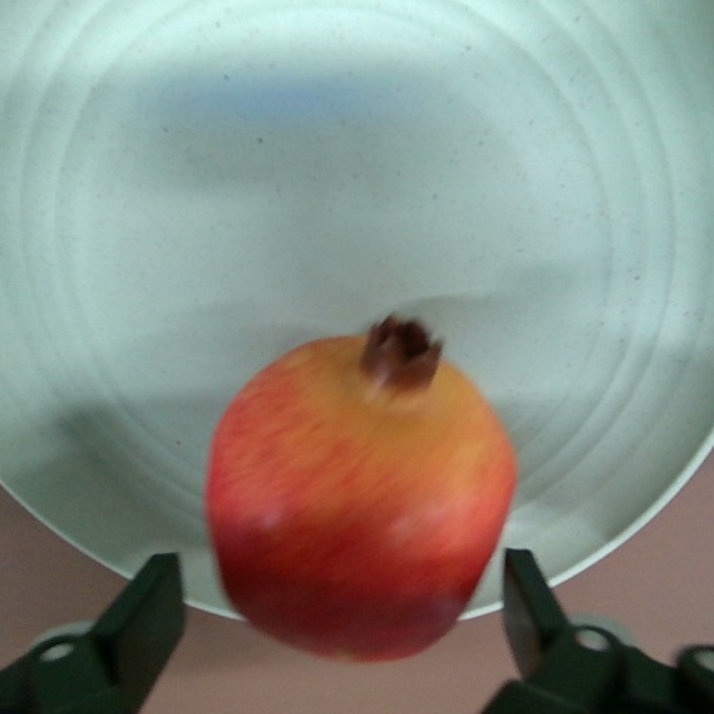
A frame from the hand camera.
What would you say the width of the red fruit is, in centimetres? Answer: 8 centimetres
